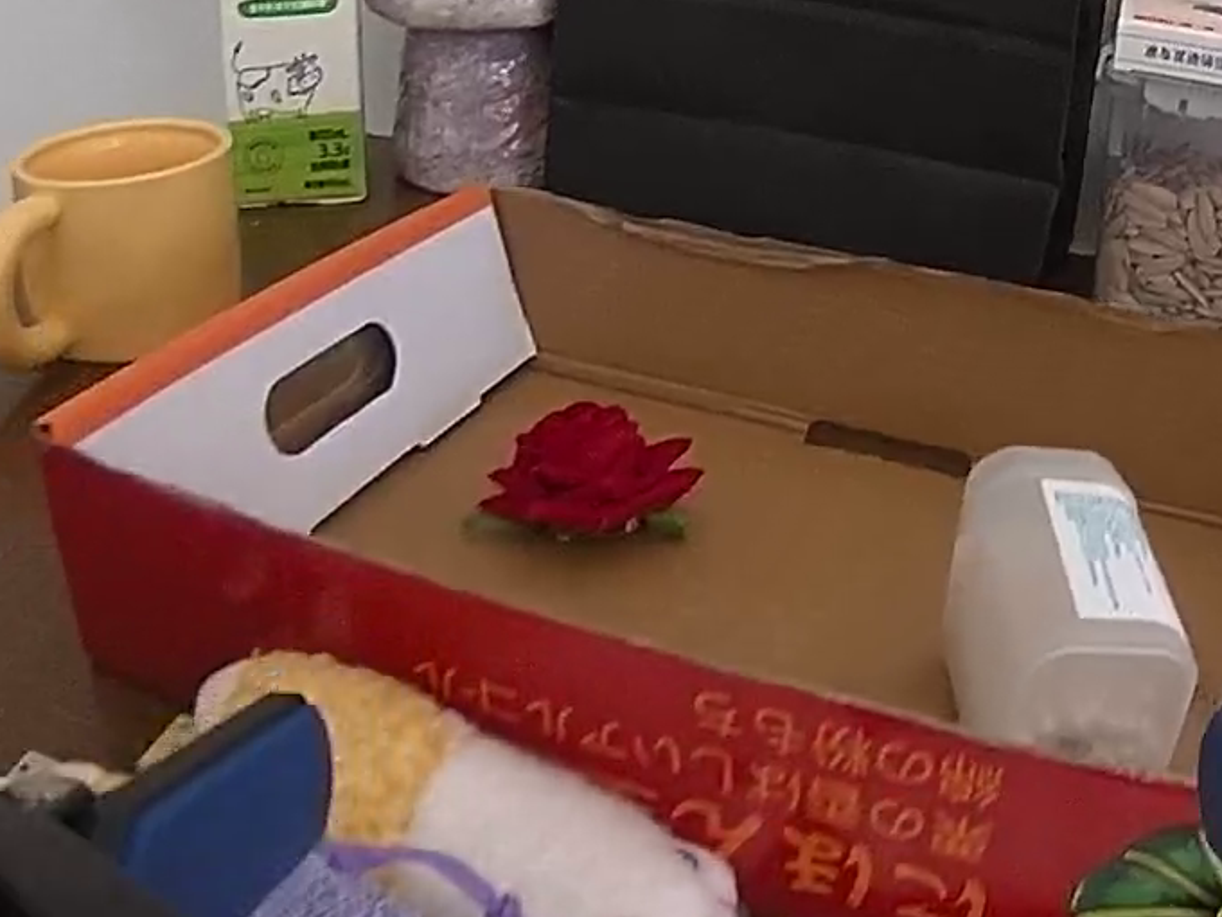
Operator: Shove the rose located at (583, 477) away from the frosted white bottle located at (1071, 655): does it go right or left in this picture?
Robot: left
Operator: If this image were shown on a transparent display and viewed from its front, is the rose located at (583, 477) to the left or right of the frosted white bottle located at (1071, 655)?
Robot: left
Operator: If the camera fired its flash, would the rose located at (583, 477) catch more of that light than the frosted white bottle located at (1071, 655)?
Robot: no
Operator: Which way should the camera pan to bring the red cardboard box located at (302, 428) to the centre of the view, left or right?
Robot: left
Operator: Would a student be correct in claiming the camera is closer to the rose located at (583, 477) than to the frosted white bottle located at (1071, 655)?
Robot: no
